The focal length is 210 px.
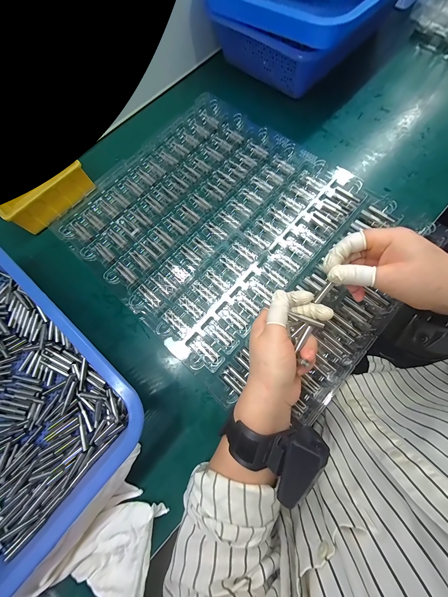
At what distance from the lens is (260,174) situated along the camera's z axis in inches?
14.72

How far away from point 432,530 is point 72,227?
0.550 metres

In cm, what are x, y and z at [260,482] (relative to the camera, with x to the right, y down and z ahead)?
(3.6, 18.2, 20.9)

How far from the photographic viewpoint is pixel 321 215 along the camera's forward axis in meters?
0.336

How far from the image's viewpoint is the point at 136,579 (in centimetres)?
23.3

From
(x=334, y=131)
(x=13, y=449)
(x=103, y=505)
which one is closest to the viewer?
(x=103, y=505)

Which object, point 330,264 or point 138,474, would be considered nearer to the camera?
point 330,264

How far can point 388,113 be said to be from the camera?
1.328 feet

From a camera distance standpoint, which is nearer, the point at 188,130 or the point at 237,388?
the point at 237,388

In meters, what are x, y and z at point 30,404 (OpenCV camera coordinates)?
(-0.265, 0.145, 0.290)

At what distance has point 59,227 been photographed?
0.344 meters

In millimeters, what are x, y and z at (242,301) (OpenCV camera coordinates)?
(27, 5, 312)

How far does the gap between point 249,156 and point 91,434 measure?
50.0 centimetres

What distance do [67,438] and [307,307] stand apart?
0.347 meters

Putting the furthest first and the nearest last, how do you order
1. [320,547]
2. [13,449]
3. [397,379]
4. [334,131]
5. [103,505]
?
[334,131], [397,379], [13,449], [103,505], [320,547]

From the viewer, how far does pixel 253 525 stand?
198 mm

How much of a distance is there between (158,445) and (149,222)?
33.7cm

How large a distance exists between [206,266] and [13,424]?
33.6 centimetres

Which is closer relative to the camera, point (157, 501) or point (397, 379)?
point (157, 501)

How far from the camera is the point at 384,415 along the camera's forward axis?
29.7 cm

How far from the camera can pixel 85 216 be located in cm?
35.9

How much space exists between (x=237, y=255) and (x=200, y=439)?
26.4cm

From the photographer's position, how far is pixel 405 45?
1.514 ft
